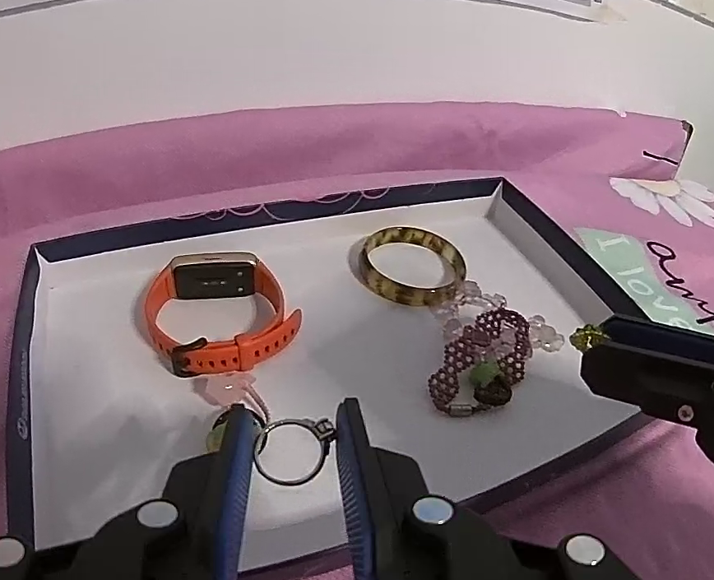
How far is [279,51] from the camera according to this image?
32.5 cm

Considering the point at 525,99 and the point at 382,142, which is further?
the point at 525,99

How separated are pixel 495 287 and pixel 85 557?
0.862ft

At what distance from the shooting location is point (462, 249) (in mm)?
315

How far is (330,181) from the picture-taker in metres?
0.313

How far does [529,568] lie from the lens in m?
0.073

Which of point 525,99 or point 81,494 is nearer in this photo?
point 81,494

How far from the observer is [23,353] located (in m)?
0.180

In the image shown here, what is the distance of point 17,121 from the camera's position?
0.270 meters

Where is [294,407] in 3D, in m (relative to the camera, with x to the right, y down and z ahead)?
(-0.026, 0.050, 0.211)

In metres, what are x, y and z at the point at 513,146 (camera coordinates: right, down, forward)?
(0.145, -0.128, 0.433)

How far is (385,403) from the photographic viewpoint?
21.9 cm

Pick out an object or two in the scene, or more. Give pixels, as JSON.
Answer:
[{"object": "silver ring", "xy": [289, 452]}, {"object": "white tray", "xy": [122, 498]}]

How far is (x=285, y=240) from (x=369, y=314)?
6.8 cm

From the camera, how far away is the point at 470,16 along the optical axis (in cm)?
36.4

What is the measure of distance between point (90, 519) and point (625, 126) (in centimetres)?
59.1

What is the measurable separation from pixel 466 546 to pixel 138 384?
0.175 metres

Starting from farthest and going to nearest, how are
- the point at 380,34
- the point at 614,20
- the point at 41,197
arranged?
the point at 614,20 > the point at 380,34 > the point at 41,197
